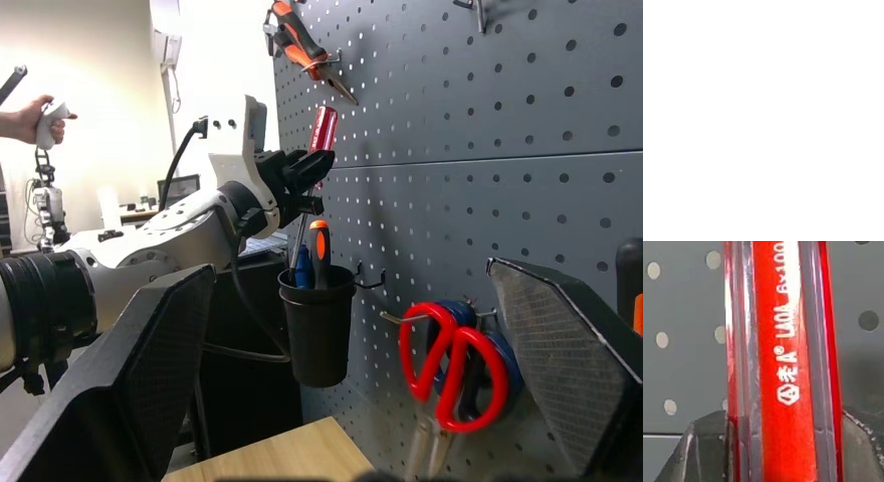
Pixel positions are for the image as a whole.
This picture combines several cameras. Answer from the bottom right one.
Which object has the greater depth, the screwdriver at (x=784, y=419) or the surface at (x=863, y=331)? surface at (x=863, y=331)
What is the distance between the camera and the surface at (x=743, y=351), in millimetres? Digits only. 95
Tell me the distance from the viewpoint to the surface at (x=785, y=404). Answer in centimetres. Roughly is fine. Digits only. 9
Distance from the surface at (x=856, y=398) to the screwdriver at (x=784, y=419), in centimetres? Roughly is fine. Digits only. 6
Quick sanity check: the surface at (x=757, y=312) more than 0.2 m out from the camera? No.
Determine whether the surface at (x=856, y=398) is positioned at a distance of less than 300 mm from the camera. Yes.
